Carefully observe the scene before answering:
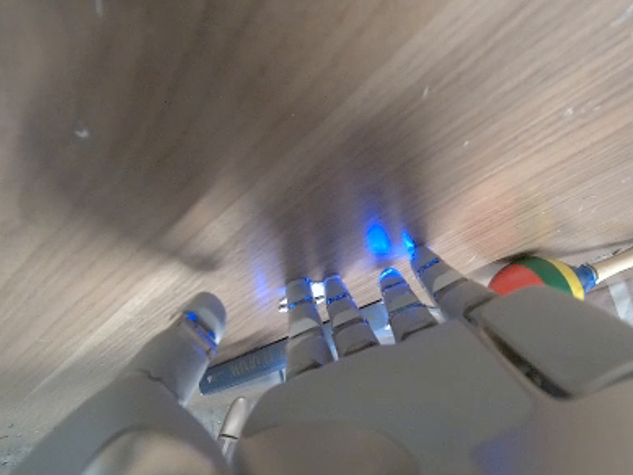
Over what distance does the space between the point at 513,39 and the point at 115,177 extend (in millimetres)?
105

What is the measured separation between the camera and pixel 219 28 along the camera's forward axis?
2.84 inches

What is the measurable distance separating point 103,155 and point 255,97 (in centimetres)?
4.1

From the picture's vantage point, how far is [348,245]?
0.174 metres

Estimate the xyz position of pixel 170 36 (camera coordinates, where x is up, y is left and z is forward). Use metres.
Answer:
(0.034, 0.026, 0.072)

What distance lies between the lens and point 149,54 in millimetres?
75

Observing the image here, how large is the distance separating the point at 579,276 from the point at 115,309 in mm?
295

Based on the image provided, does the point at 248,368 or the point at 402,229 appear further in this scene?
the point at 248,368

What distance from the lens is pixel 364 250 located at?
0.182 metres

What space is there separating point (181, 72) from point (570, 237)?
10.09 inches

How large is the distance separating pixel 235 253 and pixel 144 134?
0.073 meters

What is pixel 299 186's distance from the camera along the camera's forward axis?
12.2 cm

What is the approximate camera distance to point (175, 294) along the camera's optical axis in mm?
189

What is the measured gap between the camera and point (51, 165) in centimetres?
9.7

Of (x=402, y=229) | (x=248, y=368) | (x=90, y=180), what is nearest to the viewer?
(x=90, y=180)

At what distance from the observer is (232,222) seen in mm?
136

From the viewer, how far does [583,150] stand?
13.4 centimetres

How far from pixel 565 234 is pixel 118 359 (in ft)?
1.082

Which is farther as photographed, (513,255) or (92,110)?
(513,255)

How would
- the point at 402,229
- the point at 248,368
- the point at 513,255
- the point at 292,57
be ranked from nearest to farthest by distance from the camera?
the point at 292,57, the point at 402,229, the point at 513,255, the point at 248,368

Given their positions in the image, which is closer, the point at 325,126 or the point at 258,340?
the point at 325,126

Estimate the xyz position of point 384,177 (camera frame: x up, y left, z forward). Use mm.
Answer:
(19, -24, 127)

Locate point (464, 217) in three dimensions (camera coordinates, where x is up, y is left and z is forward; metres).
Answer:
(0.009, -0.072, 0.171)
